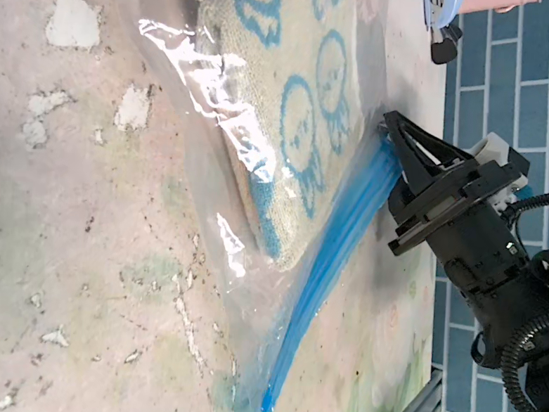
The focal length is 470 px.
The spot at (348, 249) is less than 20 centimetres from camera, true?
No.
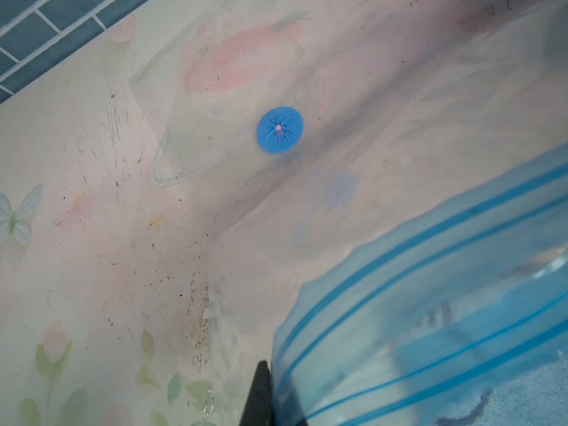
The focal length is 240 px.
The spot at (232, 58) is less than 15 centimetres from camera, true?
No.
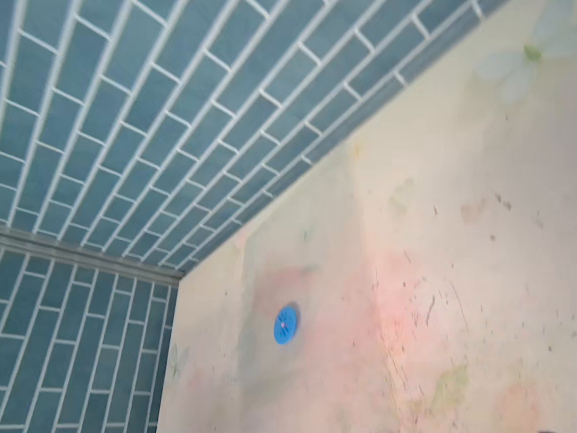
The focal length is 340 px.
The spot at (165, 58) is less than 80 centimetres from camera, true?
Yes.
